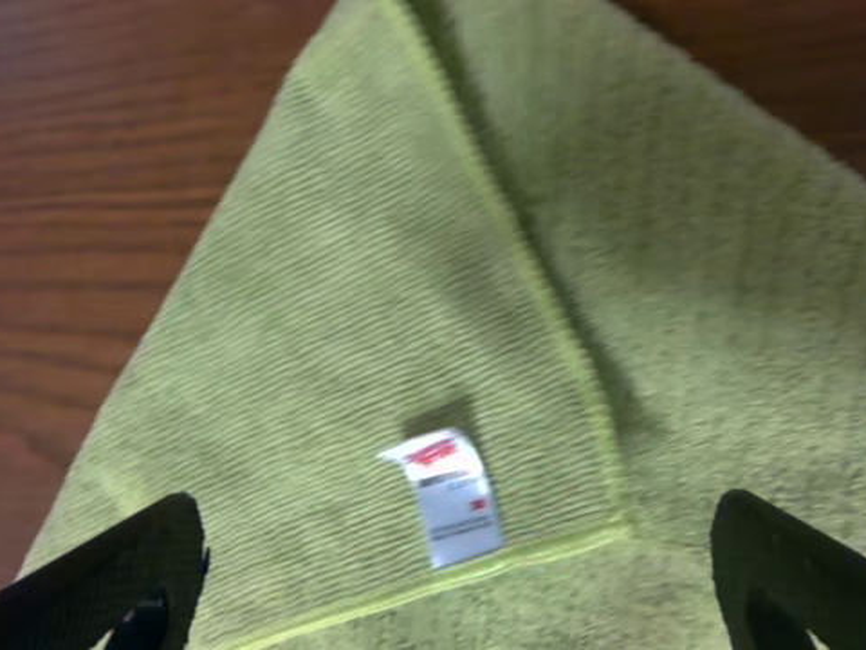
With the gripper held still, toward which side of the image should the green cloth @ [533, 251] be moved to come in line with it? left
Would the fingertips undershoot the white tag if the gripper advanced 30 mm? yes
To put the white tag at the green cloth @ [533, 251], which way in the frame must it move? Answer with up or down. up
